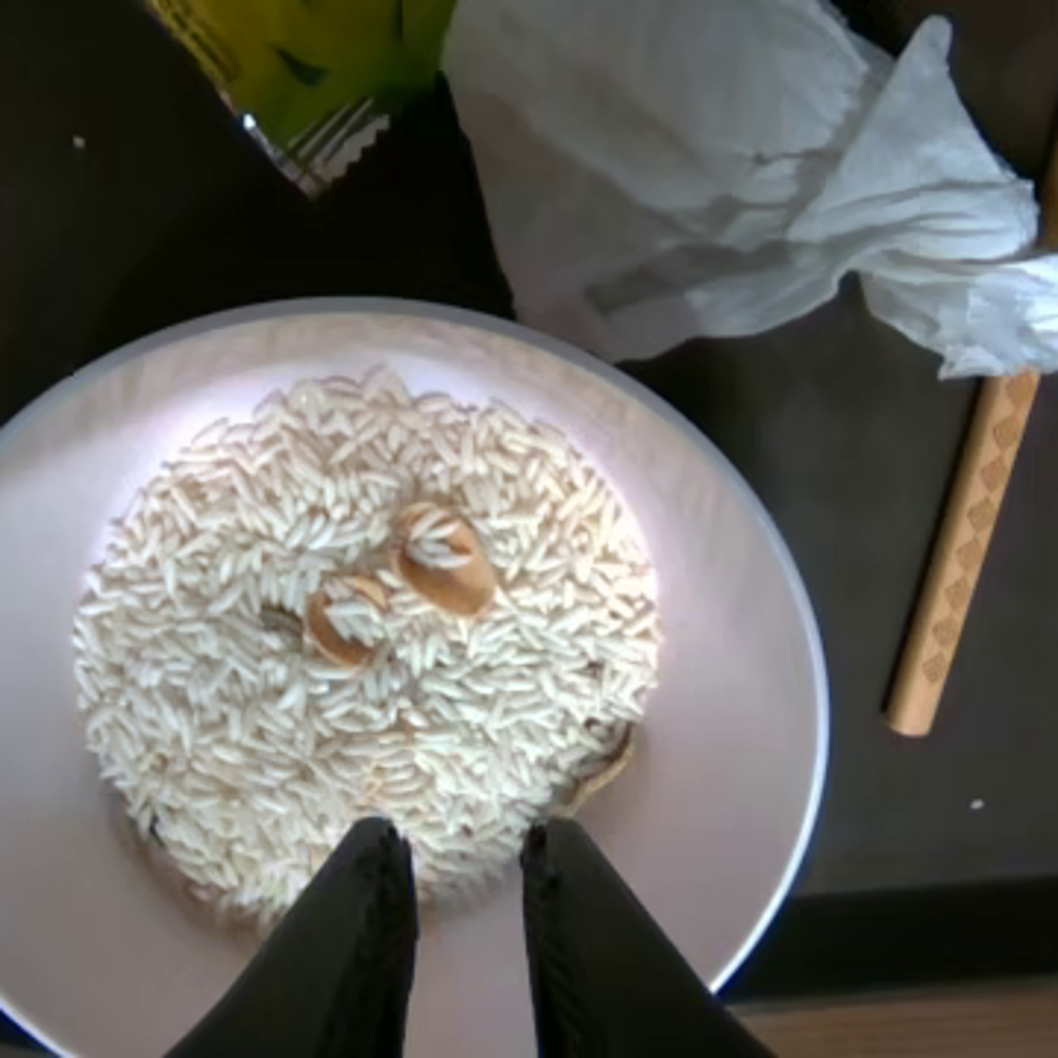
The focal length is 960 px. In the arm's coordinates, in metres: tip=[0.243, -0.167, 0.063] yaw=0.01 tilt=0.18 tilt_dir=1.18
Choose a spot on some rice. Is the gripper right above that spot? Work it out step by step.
Rice: pixel (263, 745)
Spot straight below the gripper: (423, 644)
Gap right in the image ≈ -0.025 m
Gap up in the image ≈ -0.014 m
Image right, in the arm's axes = (cos(yaw), sin(yaw)) = (cos(0.01), sin(0.01)) = (1.000, 0.010)
Image up, in the arm's axes = (-sin(yaw), cos(yaw)) = (-0.010, 1.000)
Move = gap right × image right + gap up × image up = -0.025 × (1.000, 0.010) + (-0.014) × (-0.010, 1.000) = (-0.025, -0.014) m
Target = tip + move = (0.243, -0.167) + (-0.025, -0.014) = (0.218, -0.181) m
Length of the move = √((-0.025)² + (-0.014)²) = 0.029 m
Lined up (within 0.02 m)? 0.029 ≥ 0.02, so no
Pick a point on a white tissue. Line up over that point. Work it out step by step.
White tissue: pixel (727, 160)
Spot straight below the gripper: (423, 644)
Gap right in the image ≈ 0.040 m
Gap up in the image ≈ 0.072 m
Image right, in the arm's axes = (cos(yaw), sin(yaw)) = (cos(0.01), sin(0.01)) = (1.000, 0.010)
Image up, in the arm's axes = (-sin(yaw), cos(yaw)) = (-0.010, 1.000)
Move = gap right × image right + gap up × image up = 0.040 × (1.000, 0.010) + 0.072 × (-0.010, 1.000) = (0.039, 0.072) m
Target = tip + move = (0.243, -0.167) + (0.039, 0.072) = (0.282, -0.095) m
Length of the move = √(0.039² + 0.072²) = 0.082 m
Already lined up (within 0.02 m)? 0.082 ≥ 0.02, so no
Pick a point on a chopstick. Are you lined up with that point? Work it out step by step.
Chopstick: pixel (1009, 395)
Spot straight below the gripper: (423, 644)
Gap right in the image ≈ 0.094 m
Gap up in the image ≈ 0.038 m
Image right, in the arm's axes = (cos(yaw), sin(yaw)) = (cos(0.01), sin(0.01)) = (1.000, 0.010)
Image up, in the arm's axes = (-sin(yaw), cos(yaw)) = (-0.010, 1.000)
Move = gap right × image right + gap up × image up = 0.094 × (1.000, 0.010) + 0.038 × (-0.010, 1.000) = (0.094, 0.039) m
Target = tip + move = (0.243, -0.167) + (0.094, 0.039) = (0.337, -0.128) m
Length of the move = √(0.094² + 0.039²) = 0.102 m
Lined up (within 0.02 m)? 0.102 ≥ 0.02, so no
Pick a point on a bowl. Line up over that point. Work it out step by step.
Bowl: pixel (107, 968)
Spot straight below the gripper: (423, 644)
Gap right in the image ≈ -0.048 m
Gap up in the image ≈ -0.044 m
Image right, in the arm's axes = (cos(yaw), sin(yaw)) = (cos(0.01), sin(0.01)) = (1.000, 0.010)
Image up, in the arm's axes = (-sin(yaw), cos(yaw)) = (-0.010, 1.000)
Move = gap right × image right + gap up × image up = -0.048 × (1.000, 0.010) + (-0.044) × (-0.010, 1.000) = (-0.048, -0.044) m
Target = tip + move = (0.243, -0.167) + (-0.048, -0.044) = (0.195, -0.211) m
Length of the move = √((-0.048)² + (-0.044)²) = 0.065 m
Already lined up (within 0.02 m)? 0.065 ≥ 0.02, so no
